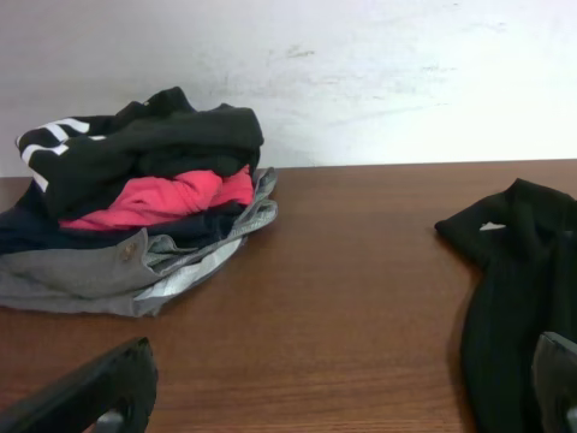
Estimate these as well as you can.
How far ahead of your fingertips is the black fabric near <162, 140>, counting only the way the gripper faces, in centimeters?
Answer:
29.4 centimeters
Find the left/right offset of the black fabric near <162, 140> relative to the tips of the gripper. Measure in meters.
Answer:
0.176 meters to the left
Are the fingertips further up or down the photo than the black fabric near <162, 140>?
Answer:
down
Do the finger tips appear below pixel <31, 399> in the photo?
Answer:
no
